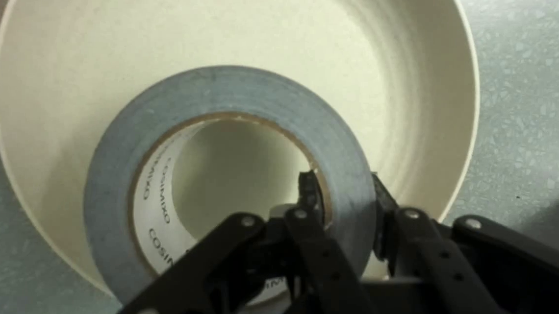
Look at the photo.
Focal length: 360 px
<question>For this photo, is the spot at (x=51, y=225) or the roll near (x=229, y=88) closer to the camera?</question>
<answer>the roll near (x=229, y=88)</answer>
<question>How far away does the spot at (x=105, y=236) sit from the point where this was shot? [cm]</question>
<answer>about 14.2 centimeters</answer>
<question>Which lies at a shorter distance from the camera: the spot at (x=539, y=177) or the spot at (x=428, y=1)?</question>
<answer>the spot at (x=428, y=1)</answer>
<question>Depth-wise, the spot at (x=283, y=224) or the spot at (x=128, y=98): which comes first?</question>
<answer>the spot at (x=283, y=224)</answer>
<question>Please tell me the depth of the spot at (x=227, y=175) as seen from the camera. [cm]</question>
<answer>about 22.8 centimeters</answer>
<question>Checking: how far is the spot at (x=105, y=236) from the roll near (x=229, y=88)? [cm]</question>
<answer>about 7.7 centimeters</answer>
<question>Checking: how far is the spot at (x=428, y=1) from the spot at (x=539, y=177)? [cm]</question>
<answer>about 15.5 centimeters</answer>
